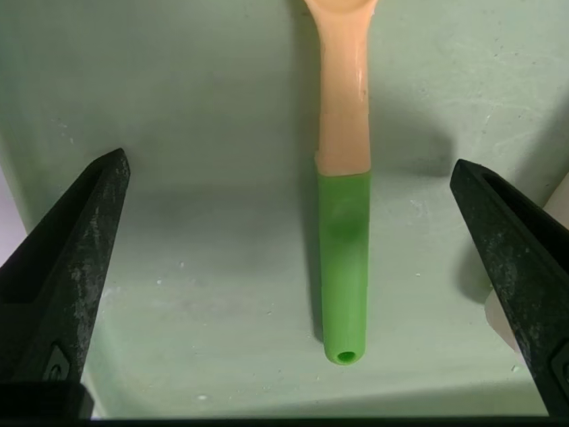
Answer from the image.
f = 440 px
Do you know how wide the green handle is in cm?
1.3cm.
